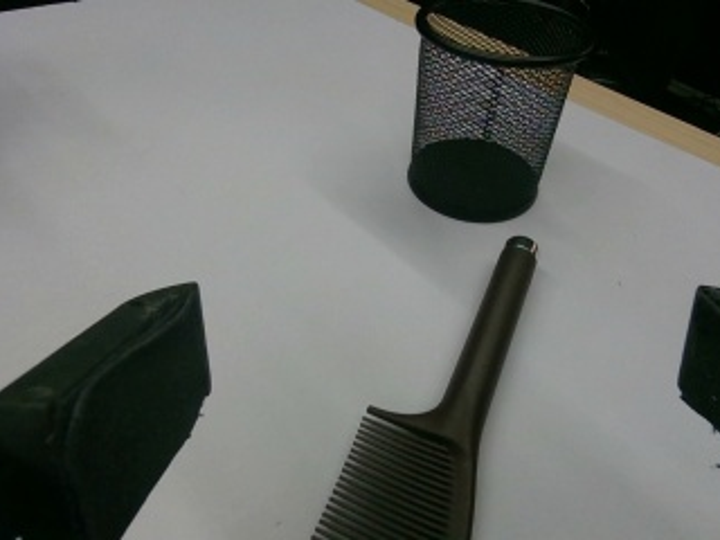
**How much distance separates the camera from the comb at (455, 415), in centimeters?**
18.5 centimeters.

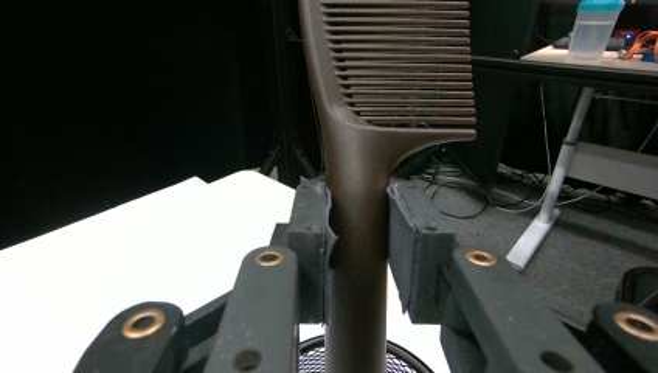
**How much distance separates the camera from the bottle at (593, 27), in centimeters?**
82.0 centimeters.

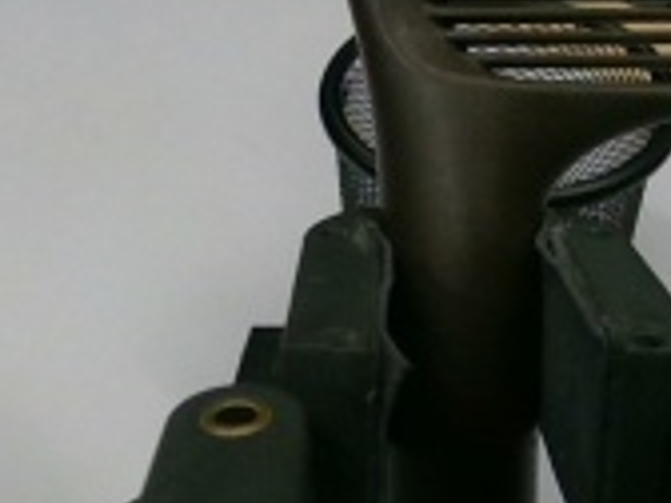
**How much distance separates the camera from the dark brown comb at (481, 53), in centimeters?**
9.3 centimeters.

